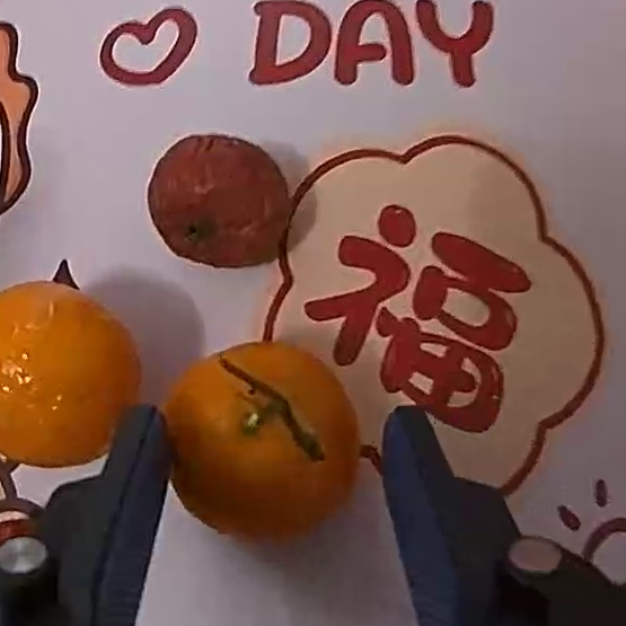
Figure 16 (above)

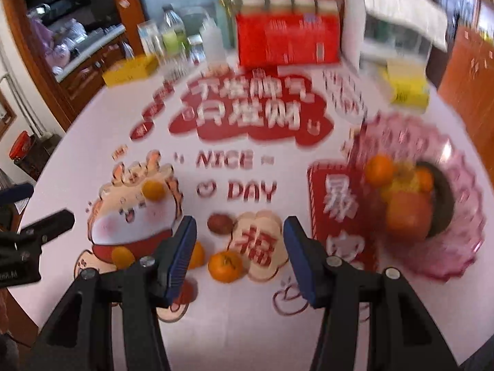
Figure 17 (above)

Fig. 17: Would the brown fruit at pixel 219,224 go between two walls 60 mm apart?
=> Yes.
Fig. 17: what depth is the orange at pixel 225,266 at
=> It's roughly 202 mm from the lens.
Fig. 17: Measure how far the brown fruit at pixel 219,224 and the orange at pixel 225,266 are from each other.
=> Approximately 55 mm.
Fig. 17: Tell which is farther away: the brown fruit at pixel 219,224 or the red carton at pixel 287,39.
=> It would be the red carton.
